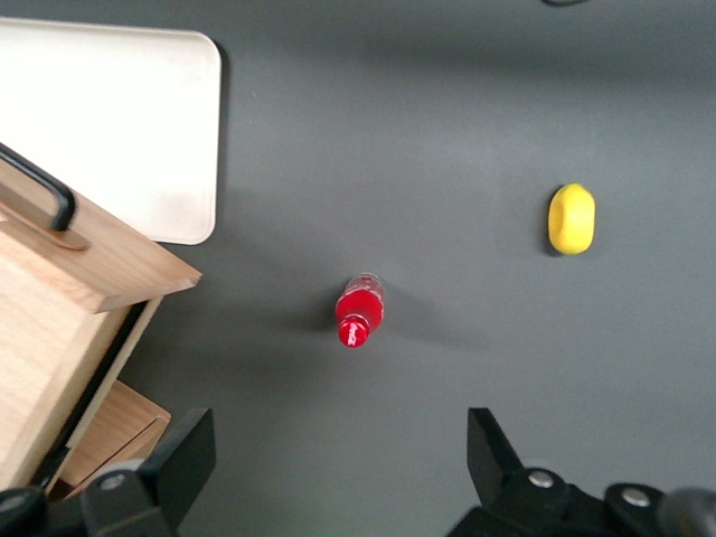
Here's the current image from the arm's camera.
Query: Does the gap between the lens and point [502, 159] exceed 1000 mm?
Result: No
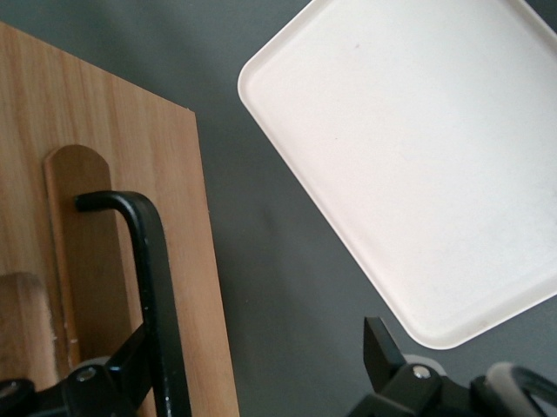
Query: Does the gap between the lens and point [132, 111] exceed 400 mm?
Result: No
